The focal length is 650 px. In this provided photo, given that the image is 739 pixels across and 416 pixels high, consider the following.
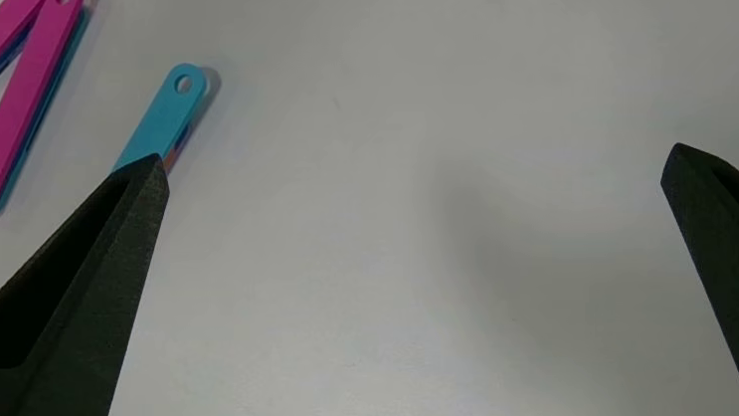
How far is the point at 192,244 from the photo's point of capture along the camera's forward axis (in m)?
0.289

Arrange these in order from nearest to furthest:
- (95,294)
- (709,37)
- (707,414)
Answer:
(95,294) < (707,414) < (709,37)

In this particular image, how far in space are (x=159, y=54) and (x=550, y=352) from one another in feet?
0.737

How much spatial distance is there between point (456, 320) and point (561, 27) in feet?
0.419

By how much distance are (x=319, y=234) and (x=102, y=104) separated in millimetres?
133

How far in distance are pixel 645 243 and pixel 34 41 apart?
297mm

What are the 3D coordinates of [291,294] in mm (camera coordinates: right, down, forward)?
(-33, 36, 273)

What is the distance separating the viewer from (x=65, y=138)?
318mm

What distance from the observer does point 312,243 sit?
27.5 centimetres

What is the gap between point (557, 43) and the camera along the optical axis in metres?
0.265

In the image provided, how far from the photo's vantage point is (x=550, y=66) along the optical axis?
264 millimetres

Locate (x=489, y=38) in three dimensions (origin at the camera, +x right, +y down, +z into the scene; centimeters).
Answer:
(5.1, -7.2, 27.3)

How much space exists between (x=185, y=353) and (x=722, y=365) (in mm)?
210

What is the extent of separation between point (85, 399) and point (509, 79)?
8.58 inches

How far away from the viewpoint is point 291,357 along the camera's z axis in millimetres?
267

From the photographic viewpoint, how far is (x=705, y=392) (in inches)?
8.93

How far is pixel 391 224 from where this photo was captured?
0.879 ft

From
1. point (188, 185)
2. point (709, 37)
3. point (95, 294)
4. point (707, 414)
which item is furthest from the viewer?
point (188, 185)

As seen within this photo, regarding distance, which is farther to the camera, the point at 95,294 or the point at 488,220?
the point at 488,220

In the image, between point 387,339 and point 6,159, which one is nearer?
point 387,339

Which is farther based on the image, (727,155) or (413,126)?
(413,126)

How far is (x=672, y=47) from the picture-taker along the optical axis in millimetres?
254

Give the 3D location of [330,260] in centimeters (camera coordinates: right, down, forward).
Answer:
(-1.6, 2.2, 27.1)
